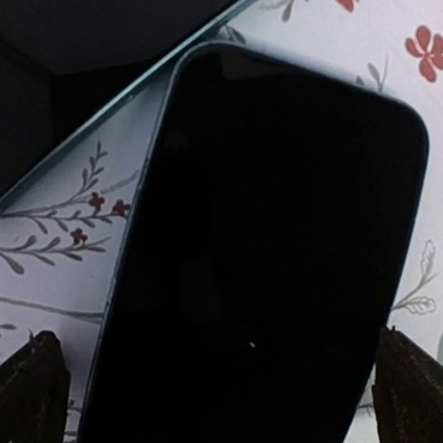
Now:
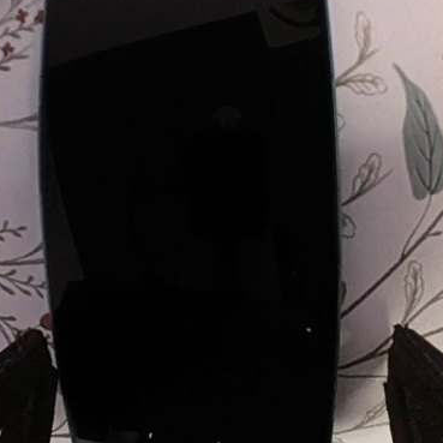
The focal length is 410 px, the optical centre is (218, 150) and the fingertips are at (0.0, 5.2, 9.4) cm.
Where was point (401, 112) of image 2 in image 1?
[442, 325]
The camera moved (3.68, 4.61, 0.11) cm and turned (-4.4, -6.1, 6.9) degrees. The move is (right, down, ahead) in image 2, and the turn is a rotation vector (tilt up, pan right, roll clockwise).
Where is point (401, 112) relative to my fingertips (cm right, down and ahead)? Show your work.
Same point in image 1: (442, 325)
Lens distortion: too large to triangulate
Estimated depth ≈ 9.8 cm
Right of the camera ≈ 4.7 cm
Down from the camera ≈ -1.0 cm
From the fingertips = (right, down, depth) - fingertips = (4.7, -1.0, 9.8) - (0.0, 5.2, 9.4) = (4.7, -6.2, 0.4) cm
Is that point where the fingertips would close? no
